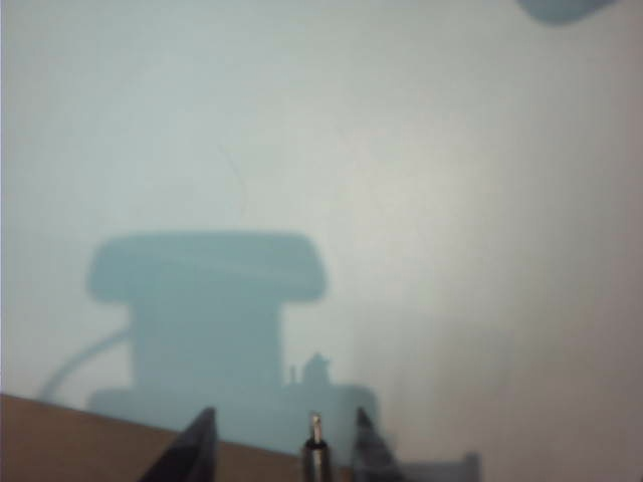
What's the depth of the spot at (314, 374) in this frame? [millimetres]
About 170 mm from the camera.
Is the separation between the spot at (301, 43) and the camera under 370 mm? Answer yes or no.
Yes
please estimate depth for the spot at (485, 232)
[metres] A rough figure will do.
It's roughly 0.17 m from the lens.
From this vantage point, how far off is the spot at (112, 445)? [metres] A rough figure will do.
0.15 m or so.
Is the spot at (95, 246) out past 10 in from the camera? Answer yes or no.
No
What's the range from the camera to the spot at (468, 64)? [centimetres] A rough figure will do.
The depth is 16 cm.
